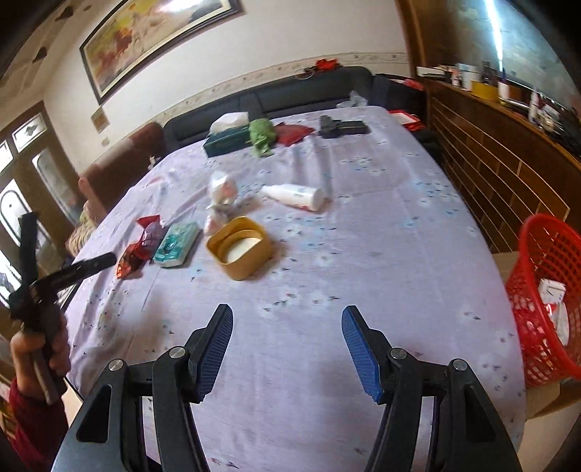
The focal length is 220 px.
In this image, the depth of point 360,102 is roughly 1.090 m.
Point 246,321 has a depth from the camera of 0.206 m.
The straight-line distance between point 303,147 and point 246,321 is 0.374 m.
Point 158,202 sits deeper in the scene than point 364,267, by 0.253 m.
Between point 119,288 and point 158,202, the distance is 0.252 m.
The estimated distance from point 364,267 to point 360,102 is 1.328 m.
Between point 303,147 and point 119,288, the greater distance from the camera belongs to point 303,147.
